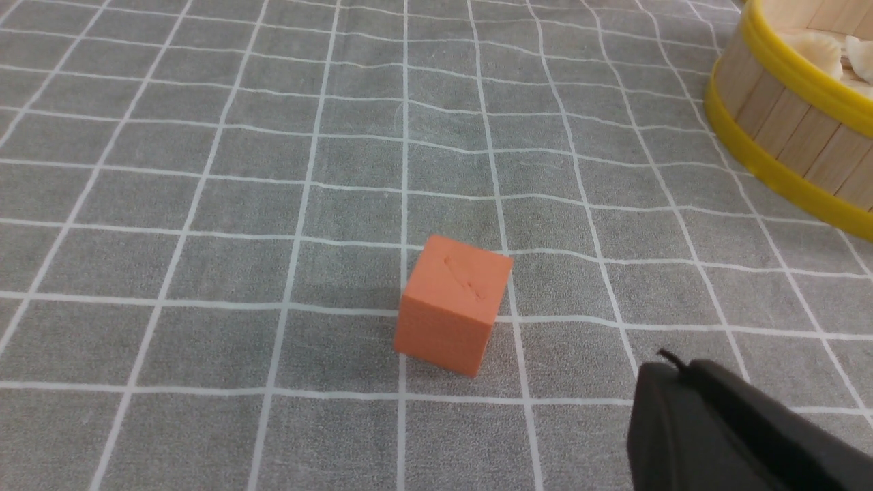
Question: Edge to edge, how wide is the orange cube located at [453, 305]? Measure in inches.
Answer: 1.3 inches

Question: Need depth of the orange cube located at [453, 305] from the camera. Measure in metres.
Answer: 0.222 metres

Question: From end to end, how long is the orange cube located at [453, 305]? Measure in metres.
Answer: 0.049 metres

